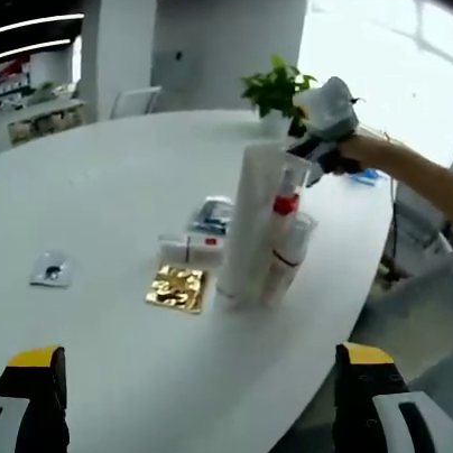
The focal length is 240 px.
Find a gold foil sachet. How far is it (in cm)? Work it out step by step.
Location: (177, 287)
Opposite edges: (152, 282), (202, 293)
Span in pixels = √((202 − 152)² + (293 − 282)²) = 51 px
Actual span ≈ 6.3 cm
Distance = focal length × actual span / span in pixels = 240 × 6.3 / 51 = 29.6 cm
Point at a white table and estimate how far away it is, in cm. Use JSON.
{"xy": [35, 195], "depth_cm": 42.4}
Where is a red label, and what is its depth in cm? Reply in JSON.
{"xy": [211, 241], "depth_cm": 30.6}
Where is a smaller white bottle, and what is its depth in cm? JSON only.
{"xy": [293, 251], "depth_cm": 20.5}
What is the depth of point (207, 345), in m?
0.23
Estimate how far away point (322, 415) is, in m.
0.17
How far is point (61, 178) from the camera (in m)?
0.48
